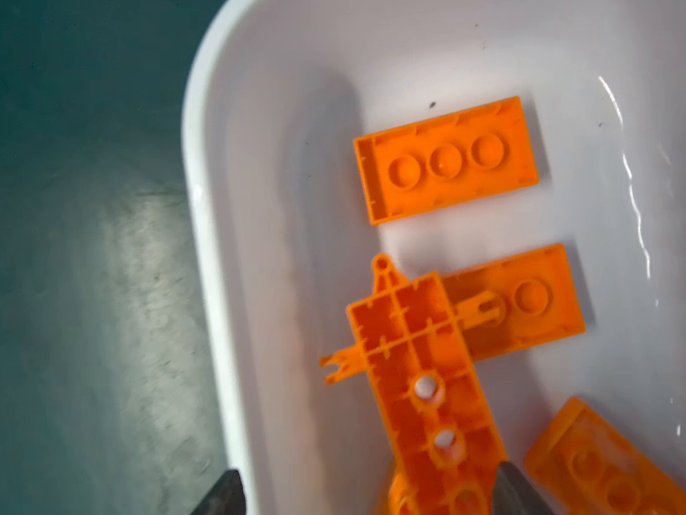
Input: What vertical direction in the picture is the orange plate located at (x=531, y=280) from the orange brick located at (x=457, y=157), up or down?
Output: Down
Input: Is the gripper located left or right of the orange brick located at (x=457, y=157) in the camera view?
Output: Left
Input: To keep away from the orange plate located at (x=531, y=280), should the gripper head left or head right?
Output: Left
